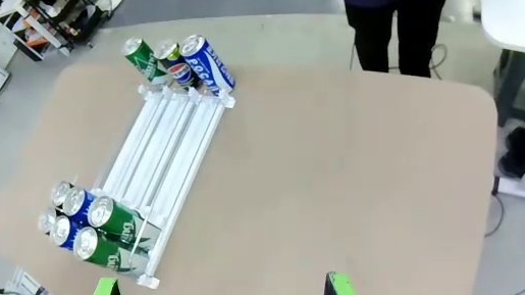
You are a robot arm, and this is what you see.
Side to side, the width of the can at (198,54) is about 5 cm.
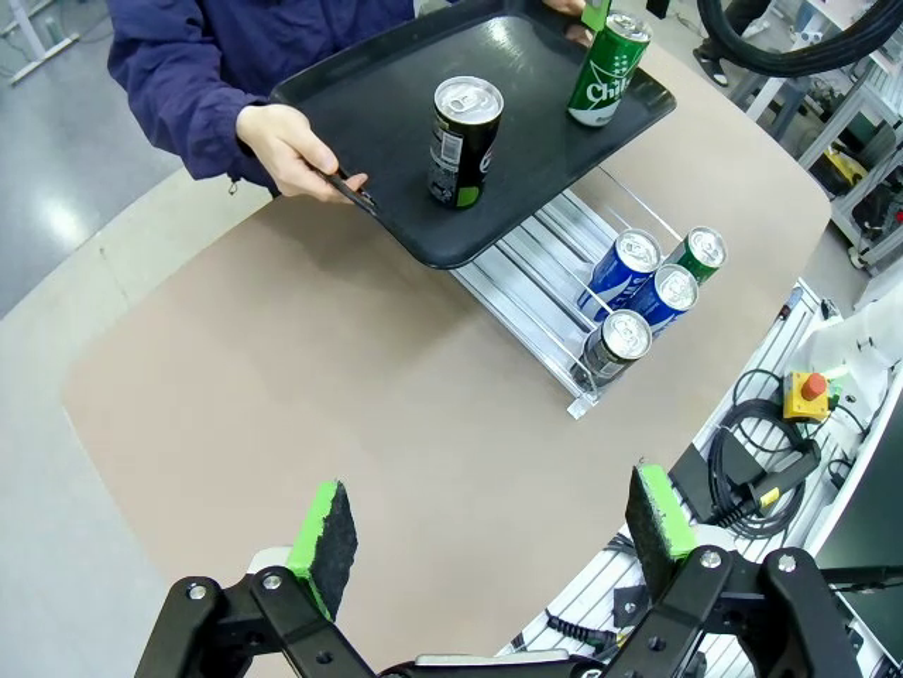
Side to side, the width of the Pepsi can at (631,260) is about 5 cm.
